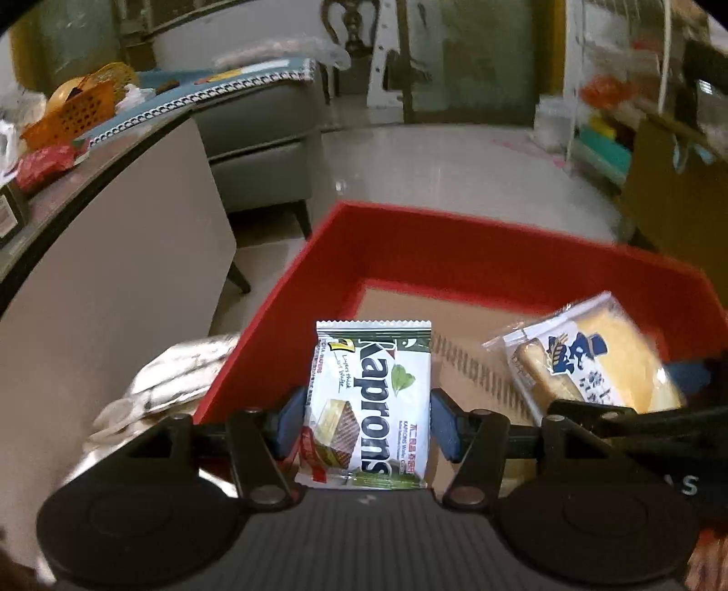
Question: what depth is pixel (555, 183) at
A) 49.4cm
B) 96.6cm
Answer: B) 96.6cm

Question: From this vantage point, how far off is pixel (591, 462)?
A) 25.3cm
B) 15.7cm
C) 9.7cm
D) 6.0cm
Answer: D) 6.0cm

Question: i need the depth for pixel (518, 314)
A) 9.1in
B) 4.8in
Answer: A) 9.1in

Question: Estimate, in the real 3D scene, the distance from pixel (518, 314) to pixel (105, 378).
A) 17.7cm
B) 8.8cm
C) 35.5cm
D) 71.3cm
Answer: C) 35.5cm

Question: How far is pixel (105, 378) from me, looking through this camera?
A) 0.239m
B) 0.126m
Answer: A) 0.239m

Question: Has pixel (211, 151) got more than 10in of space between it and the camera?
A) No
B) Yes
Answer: B) Yes

